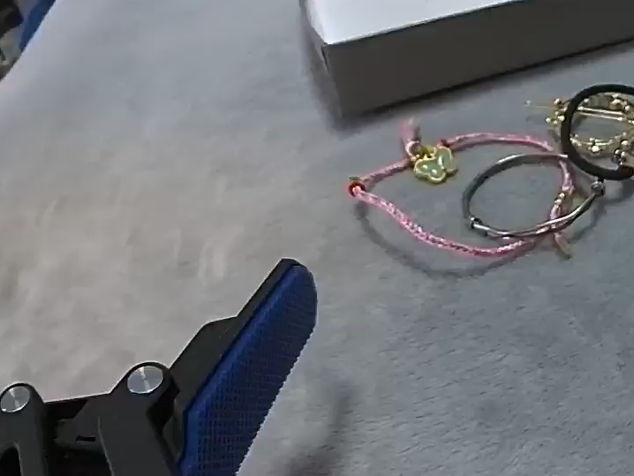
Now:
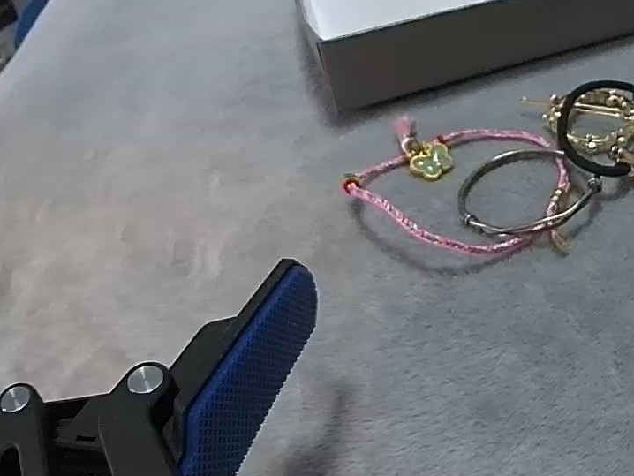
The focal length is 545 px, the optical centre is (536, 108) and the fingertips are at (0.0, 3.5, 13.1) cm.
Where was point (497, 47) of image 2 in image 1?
[502, 50]
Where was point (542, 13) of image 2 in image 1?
[547, 17]
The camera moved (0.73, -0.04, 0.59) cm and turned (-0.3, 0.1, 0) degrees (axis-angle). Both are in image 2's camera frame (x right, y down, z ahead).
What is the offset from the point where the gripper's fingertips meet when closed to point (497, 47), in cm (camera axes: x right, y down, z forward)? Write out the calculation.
Match in image 1: (502, 50)
Lens distortion: small
Corrected for the turn = (502, 50) rotated by (0.3, -0.1, 0) degrees = (501, 47)
Shift in x = 501 - 497 = 4 px, too small to triangulate
Depth by eye ≈ 24.7 cm
Right of the camera = (x - centre x) · depth / focal length = (497 - 536) · 24.7 / 545 = -1.8 cm
Down from the camera = (y - centre y) · depth / focal length = (47 - 108) · 24.7 / 545 = -2.8 cm
Offset = (right, down, depth) - fingertips = (-1.8, -2.8, 24.7) - (0.0, 3.5, 13.1) = (-1.8, -6.3, 11.6) cm
Between the fingers? no
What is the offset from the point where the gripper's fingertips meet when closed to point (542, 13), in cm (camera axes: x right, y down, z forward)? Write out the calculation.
Match in image 1: (547, 17)
Lens distortion: small
Corrected for the turn = (547, 17) rotated by (0.3, -0.1, 0) degrees = (546, 14)
Shift in x = 546 - 542 = 4 px, too small to triangulate
Depth by eye ≈ 24.8 cm
Right of the camera = (x - centre x) · depth / focal length = (542 - 536) · 24.8 / 545 = 0.3 cm
Down from the camera = (y - centre y) · depth / focal length = (13 - 108) · 24.8 / 545 = -4.3 cm
Offset = (right, down, depth) - fingertips = (0.3, -4.3, 24.8) - (0.0, 3.5, 13.1) = (0.3, -7.8, 11.7) cm
Between the fingers? no
